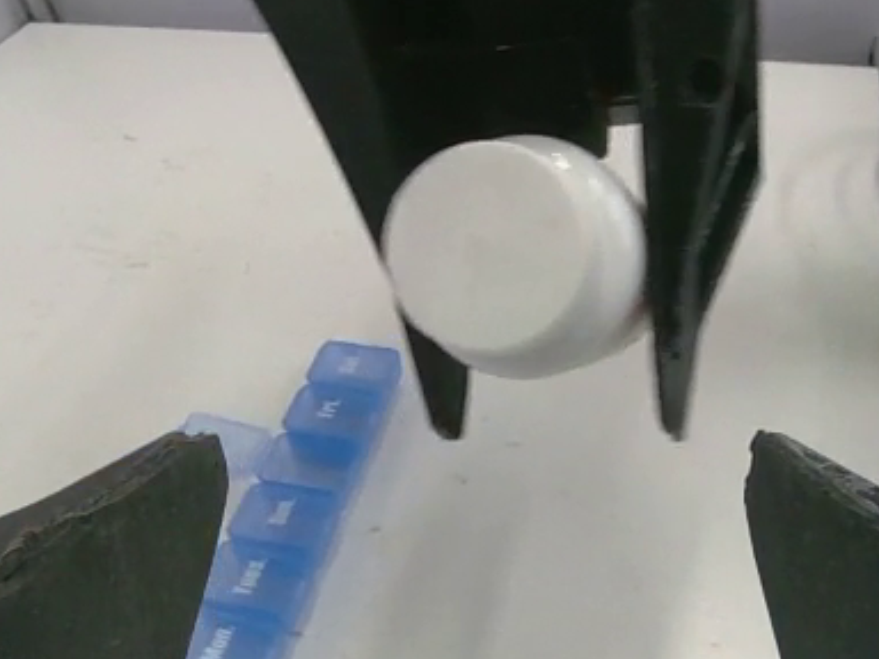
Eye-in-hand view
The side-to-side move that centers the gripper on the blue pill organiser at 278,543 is 7.9 centimetres left.
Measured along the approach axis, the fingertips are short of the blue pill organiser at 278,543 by 8.2 centimetres.
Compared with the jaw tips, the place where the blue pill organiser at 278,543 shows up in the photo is lower.
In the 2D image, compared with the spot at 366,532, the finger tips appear higher.
